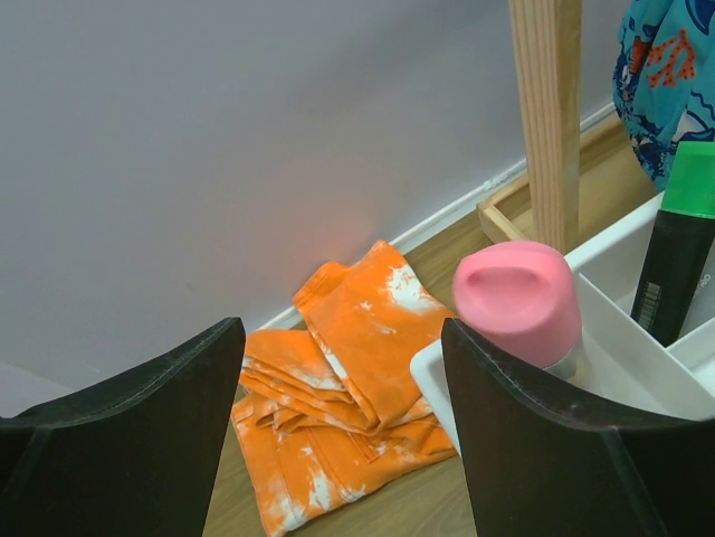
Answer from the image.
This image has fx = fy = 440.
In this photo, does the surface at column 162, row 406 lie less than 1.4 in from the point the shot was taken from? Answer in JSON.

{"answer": false}

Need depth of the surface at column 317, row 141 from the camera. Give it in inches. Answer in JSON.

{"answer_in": 19}

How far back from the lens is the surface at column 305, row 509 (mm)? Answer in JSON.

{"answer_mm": 441}

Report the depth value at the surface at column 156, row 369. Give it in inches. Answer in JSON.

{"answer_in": 4}

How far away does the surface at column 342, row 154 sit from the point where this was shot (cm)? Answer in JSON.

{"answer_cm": 52}

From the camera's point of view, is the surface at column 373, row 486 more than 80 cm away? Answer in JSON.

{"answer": false}

